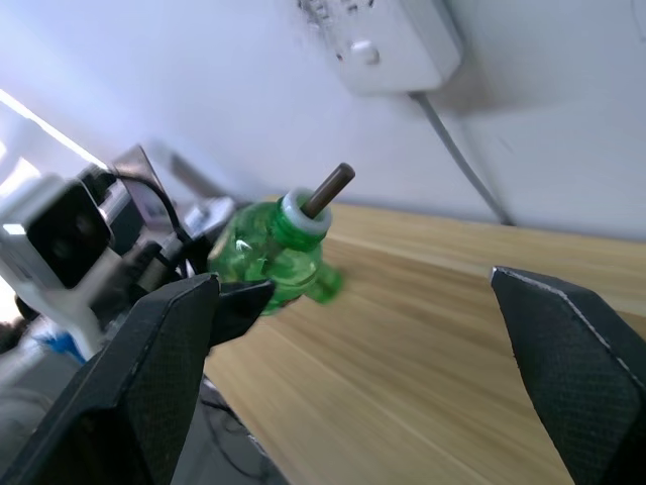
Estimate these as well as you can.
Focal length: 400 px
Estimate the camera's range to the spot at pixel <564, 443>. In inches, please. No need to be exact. 3
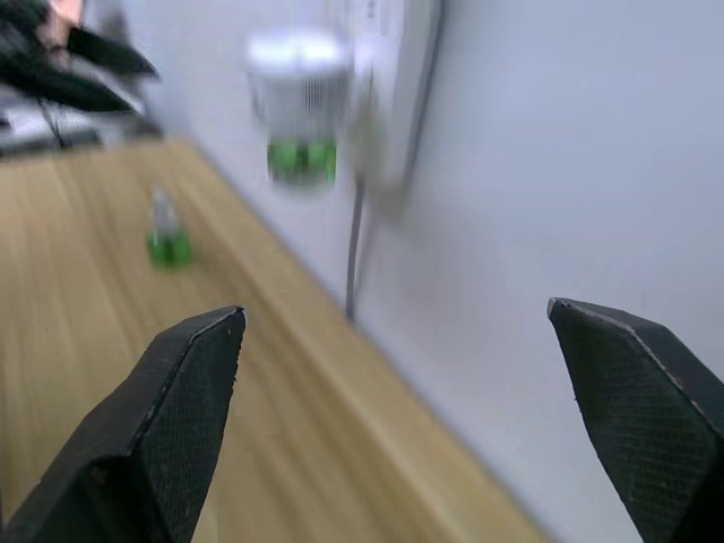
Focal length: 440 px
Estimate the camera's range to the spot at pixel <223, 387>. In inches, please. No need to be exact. 4
